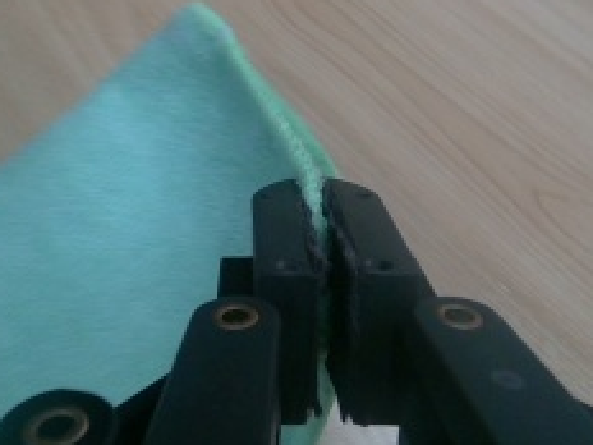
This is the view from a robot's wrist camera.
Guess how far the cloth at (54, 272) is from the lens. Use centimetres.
The cloth at (54, 272) sits about 15.4 centimetres away.
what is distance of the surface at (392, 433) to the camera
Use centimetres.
About 14.7 centimetres.
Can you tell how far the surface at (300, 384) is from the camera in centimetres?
It's 8.1 centimetres away.
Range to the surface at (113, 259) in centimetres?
The depth is 15.7 centimetres.
